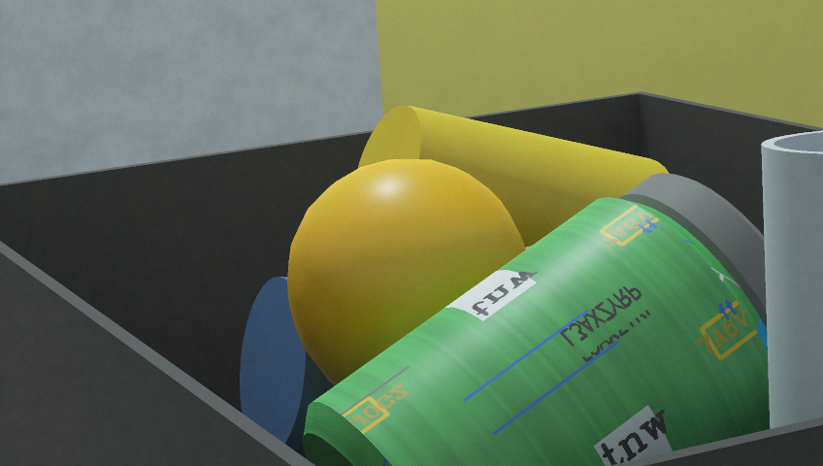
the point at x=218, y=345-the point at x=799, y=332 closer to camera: The point at x=799, y=332.
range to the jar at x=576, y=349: 52.5 cm.
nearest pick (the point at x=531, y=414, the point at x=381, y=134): The point at x=531, y=414.
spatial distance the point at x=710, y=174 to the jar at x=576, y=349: 29.0 cm.
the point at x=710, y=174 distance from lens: 80.0 cm.
